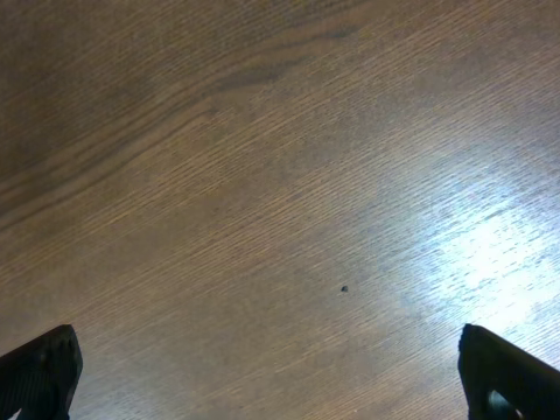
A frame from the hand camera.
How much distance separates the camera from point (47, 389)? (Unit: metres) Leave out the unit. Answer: 0.081
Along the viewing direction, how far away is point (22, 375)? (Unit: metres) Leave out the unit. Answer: 0.073
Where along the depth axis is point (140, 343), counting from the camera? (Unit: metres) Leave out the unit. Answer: 0.264
